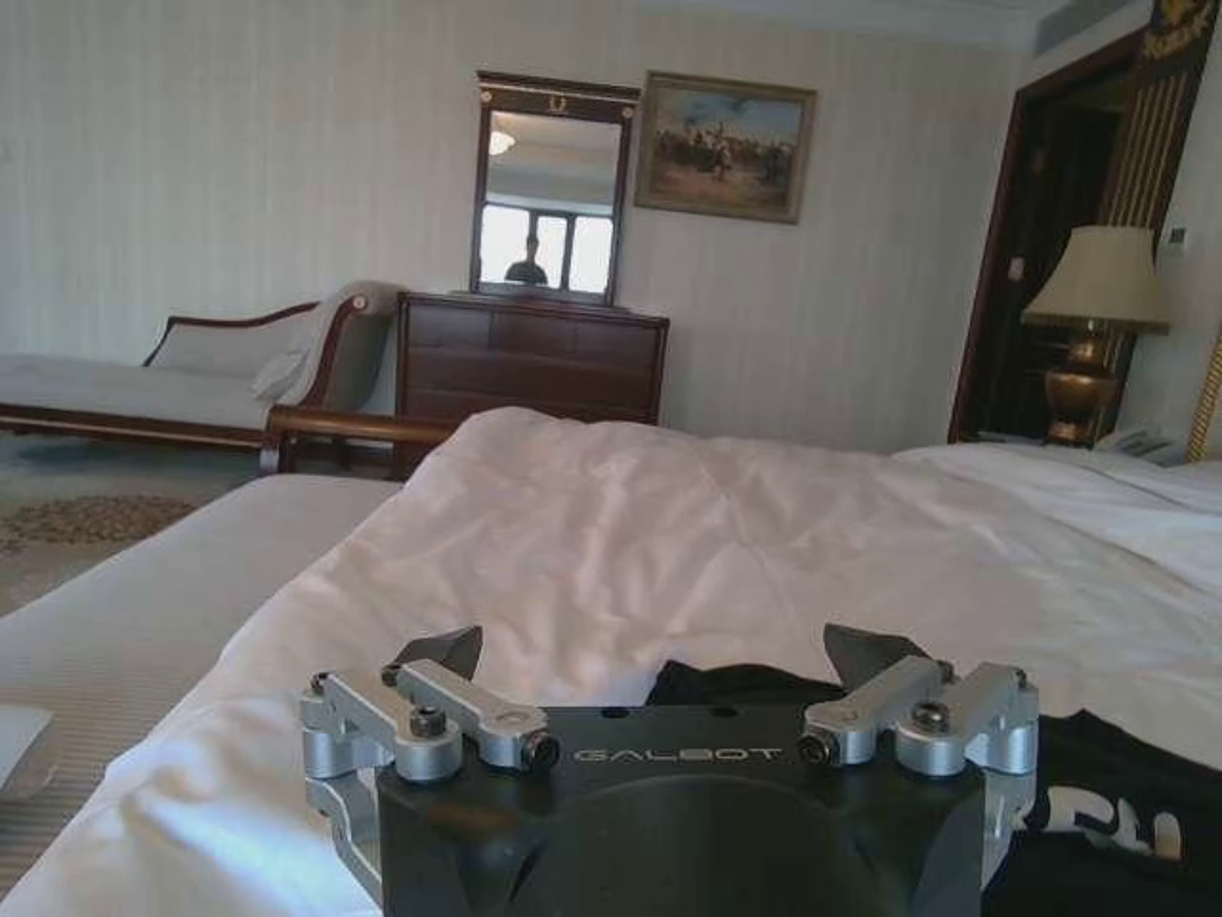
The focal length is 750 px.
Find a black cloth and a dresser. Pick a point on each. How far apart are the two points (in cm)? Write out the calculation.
Black cloth: at (1054, 874), depth ~ 40.4 cm
Dresser: at (478, 354), depth ~ 318.8 cm
Difference in the image plane ~ 107.6 cm
Depth difference = 318.8 - 40.4 = 278.4 cm
Total distance = sqrt(difference in the image plane**2 + depth difference**2) = sqrt(107.6**2 + 278.4**2) = 298.5 cm
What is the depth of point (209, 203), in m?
3.454
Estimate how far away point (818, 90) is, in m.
3.442
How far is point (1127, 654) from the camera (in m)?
0.757
